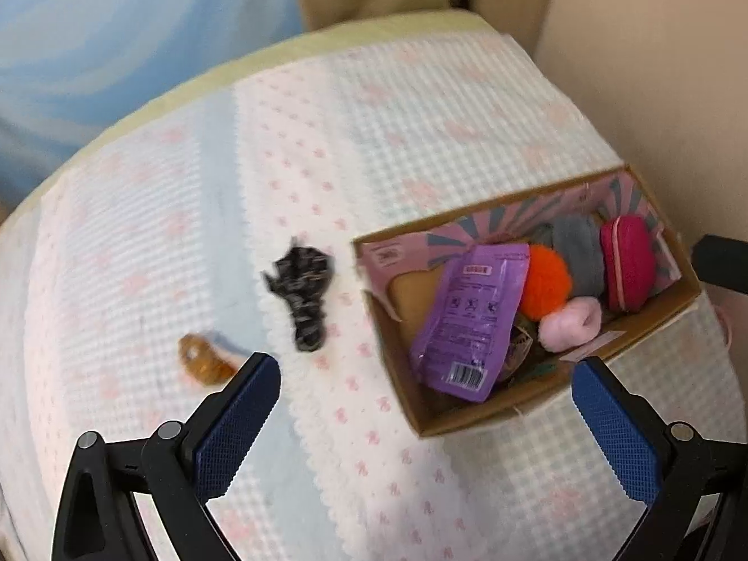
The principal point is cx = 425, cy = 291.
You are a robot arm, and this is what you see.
Relative to the camera, what is the 3D location of the purple pouch? Give three values in cm along the axes x right, y down, z forward.
(2.7, 7.6, 28.6)

